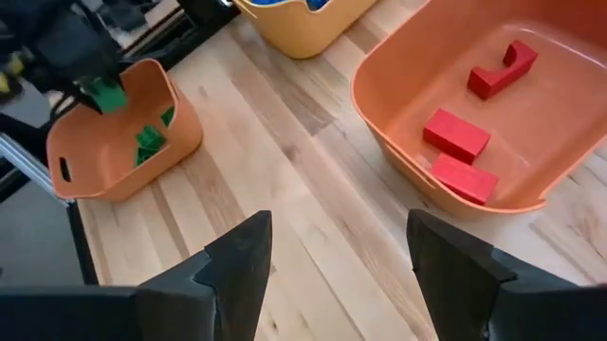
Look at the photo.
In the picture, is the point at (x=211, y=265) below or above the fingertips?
below

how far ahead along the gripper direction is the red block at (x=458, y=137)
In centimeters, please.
21.6 centimeters

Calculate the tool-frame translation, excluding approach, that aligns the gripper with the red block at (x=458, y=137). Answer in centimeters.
right by 14.7 centimeters, down by 2.2 centimeters

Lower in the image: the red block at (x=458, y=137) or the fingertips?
the fingertips

